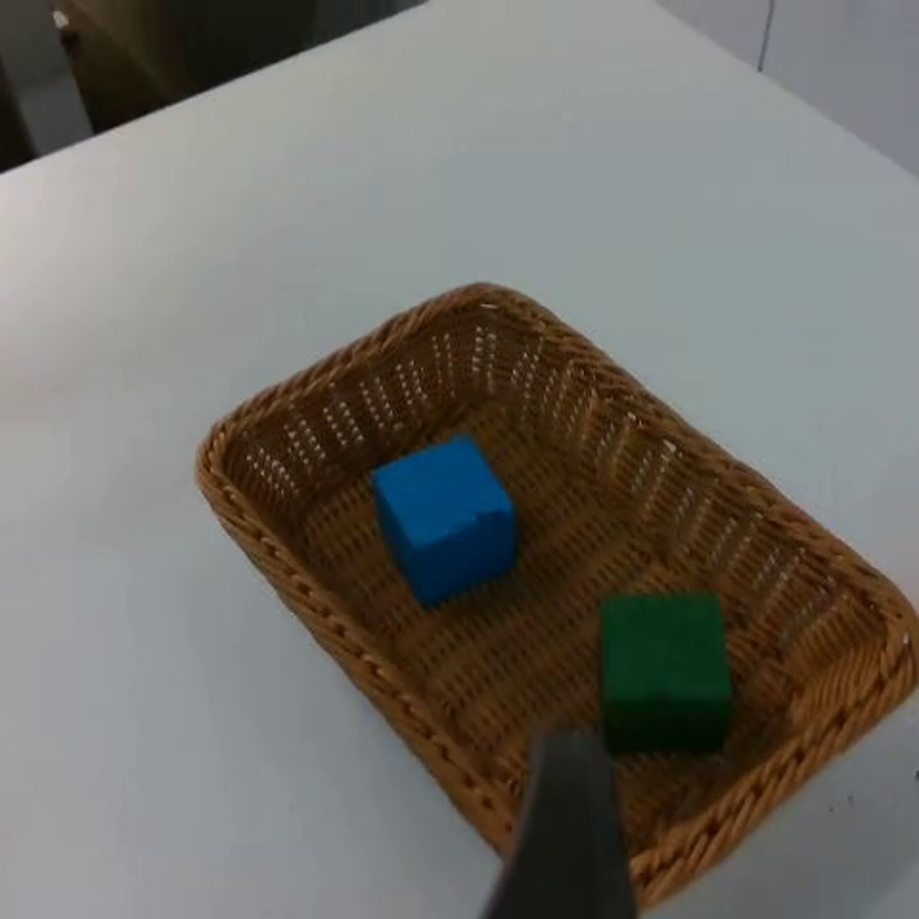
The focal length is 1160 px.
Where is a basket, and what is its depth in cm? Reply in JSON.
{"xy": [628, 502], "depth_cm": 56.3}
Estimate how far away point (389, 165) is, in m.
0.76
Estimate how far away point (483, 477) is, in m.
0.53
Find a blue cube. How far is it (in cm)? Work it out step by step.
Pixel: (447, 515)
Endpoints: (416, 452), (477, 583)
Size in pixels = √((477 - 416)² + (583 - 452)²) = 145 px
Physical size ≈ 6.7 cm
Depth = focal length · physical size / size in pixels = 1160 · 6.7 / 145 = 53.6 cm
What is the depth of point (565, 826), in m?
0.09
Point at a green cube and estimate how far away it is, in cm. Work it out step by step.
Pixel: (667, 688)
Endpoints: (667, 596), (667, 749)
Size in pixels = 749 - 596 = 153 px
Physical size ≈ 6.3 cm
Depth = focal length · physical size / size in pixels = 1160 · 6.3 / 153 = 47.8 cm
